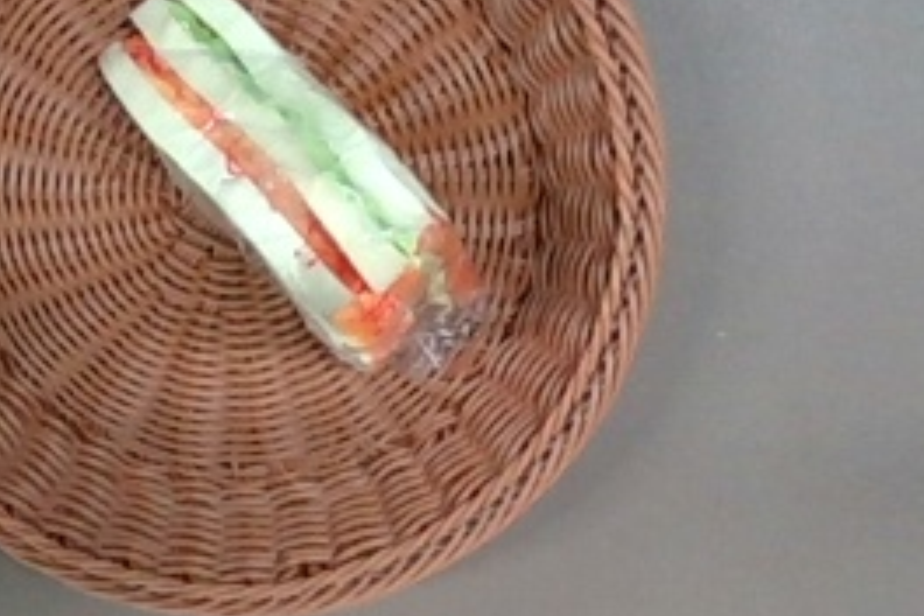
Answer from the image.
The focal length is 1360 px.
Input: The sandwich sits toward which compass direction, west or east, if this photo was taken with the camera level and looking north?
Output: west
Input: Looking at this photo directly, which side of the picture is the sandwich on, right or left?
Output: left
